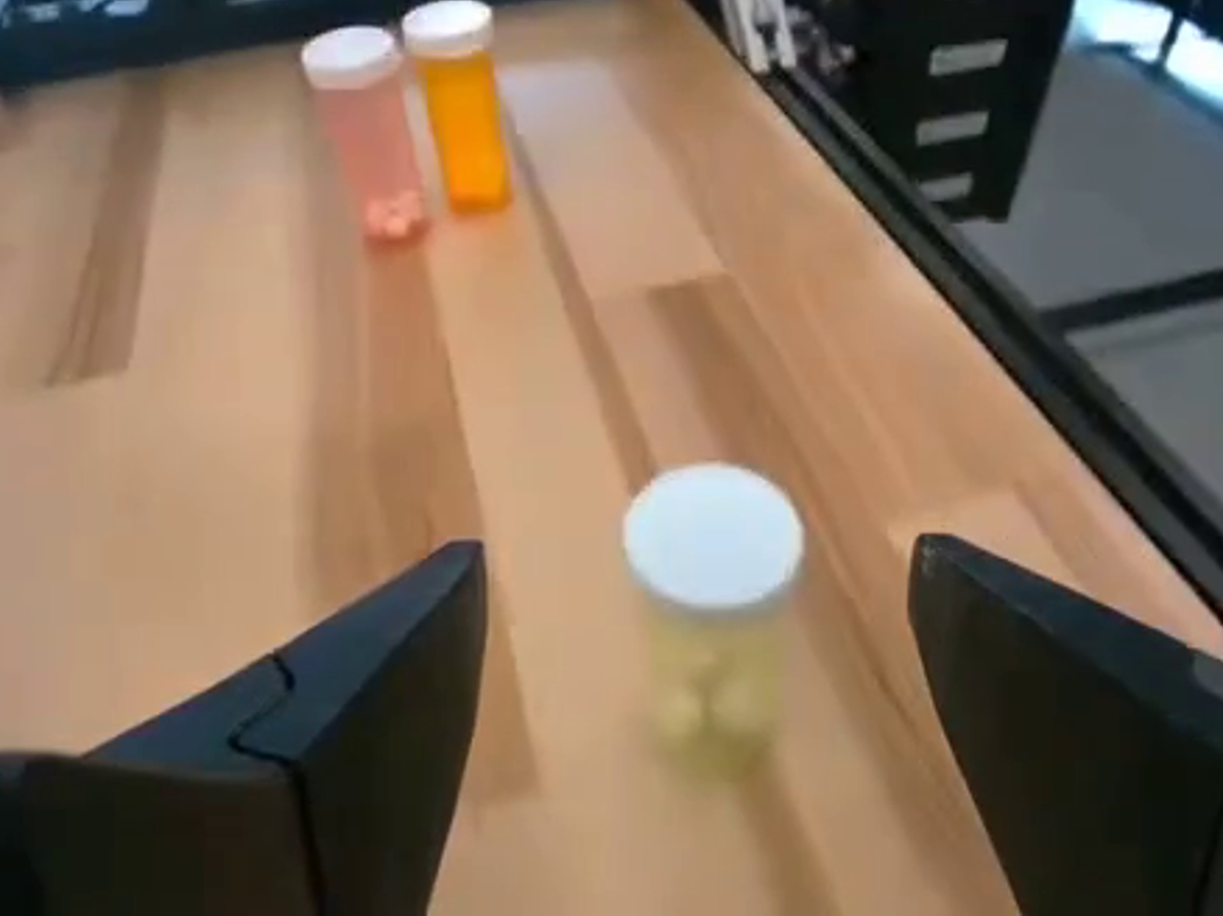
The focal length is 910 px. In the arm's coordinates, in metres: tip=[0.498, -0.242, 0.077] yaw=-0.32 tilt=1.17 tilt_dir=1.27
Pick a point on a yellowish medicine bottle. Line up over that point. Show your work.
Yellowish medicine bottle: pixel (710, 607)
Going straight down, the gripper lands at: (693, 825)
Gap right in the image ≈ 0.002 m
Gap up in the image ≈ 0.006 m
Image right, in the arm's axes = (cos(yaw), sin(yaw)) = (cos(-0.32), sin(-0.32)) = (0.949, -0.315)
Image up, in the arm's axes = (-sin(yaw), cos(yaw)) = (0.315, 0.949)
Move = gap right × image right + gap up × image up = 0.002 × (0.949, -0.315) + 0.006 × (0.315, 0.949) = (0.004, 0.005) m
New position = tip + move = (0.498, -0.242) + (0.004, 0.005) = (0.502, -0.237) m
Length of the move = √(0.004² + 0.005²) = 0.006 m
Lined up before the move (within 0.02 m)? 0.006 < 0.02, so yes
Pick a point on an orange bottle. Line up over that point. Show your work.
Orange bottle: pixel (456, 104)
Going straight down, the gripper lands at: (693, 825)
Gap right in the image ≈ -0.059 m
Gap up in the image ≈ 0.202 m
Image right, in the arm's axes = (cos(yaw), sin(yaw)) = (cos(-0.32), sin(-0.32)) = (0.949, -0.315)
Image up, in the arm's axes = (-sin(yaw), cos(yaw)) = (0.315, 0.949)
Move = gap right × image right + gap up × image up = -0.059 × (0.949, -0.315) + 0.202 × (0.315, 0.949) = (0.008, 0.210) m
New position = tip + move = (0.498, -0.242) + (0.008, 0.210) = (0.506, -0.032) m
Length of the move = √(0.008² + 0.210²) = 0.210 m
Lined up before the move (within 0.02 m)? 0.210 ≥ 0.02, so no
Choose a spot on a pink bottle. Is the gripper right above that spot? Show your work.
Pink bottle: pixel (361, 138)
Going straight down, the gripper lands at: (693, 825)
Gap right in the image ≈ -0.087 m
Gap up in the image ≈ 0.190 m
Image right, in the arm's axes = (cos(yaw), sin(yaw)) = (cos(-0.32), sin(-0.32)) = (0.949, -0.315)
Image up, in the arm's axes = (-sin(yaw), cos(yaw)) = (0.315, 0.949)
Move = gap right × image right + gap up × image up = -0.087 × (0.949, -0.315) + 0.190 × (0.315, 0.949) = (-0.023, 0.208) m
New position = tip + move = (0.498, -0.242) + (-0.023, 0.208) = (0.475, -0.034) m
Length of the move = √((-0.023)² + 0.208²) = 0.209 m
Lined up (within 0.02 m)? 0.209 ≥ 0.02, so no
